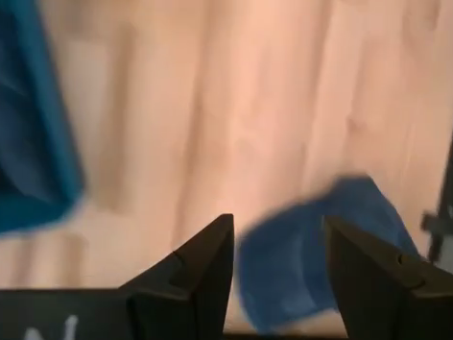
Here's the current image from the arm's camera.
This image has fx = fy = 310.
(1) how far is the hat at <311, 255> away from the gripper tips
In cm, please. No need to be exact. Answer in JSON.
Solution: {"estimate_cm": 24}
